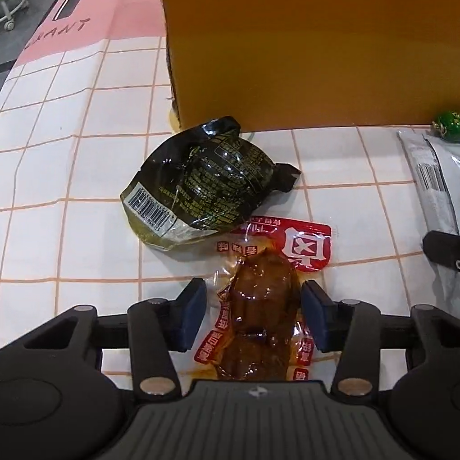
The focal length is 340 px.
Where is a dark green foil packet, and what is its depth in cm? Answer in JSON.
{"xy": [202, 183], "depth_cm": 16.9}
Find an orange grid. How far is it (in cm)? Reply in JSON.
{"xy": [53, 160], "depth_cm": 19.4}
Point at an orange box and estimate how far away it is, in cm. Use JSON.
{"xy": [346, 56], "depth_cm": 16.7}
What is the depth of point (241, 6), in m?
0.132
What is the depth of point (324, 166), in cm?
20.7
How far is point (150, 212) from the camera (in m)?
0.177
